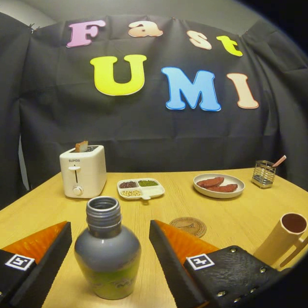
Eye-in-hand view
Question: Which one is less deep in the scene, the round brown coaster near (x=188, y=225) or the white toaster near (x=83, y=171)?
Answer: The round brown coaster.

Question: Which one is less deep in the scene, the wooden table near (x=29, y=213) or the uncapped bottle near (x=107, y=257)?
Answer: The uncapped bottle.

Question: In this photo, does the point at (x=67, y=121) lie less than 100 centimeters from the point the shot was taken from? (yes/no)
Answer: Yes.

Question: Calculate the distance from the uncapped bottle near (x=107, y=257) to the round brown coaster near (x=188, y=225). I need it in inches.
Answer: 10.9 inches.

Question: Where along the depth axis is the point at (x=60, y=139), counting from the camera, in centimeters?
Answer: 71.7 centimeters.

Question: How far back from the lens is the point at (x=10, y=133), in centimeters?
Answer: 56.8 centimeters.

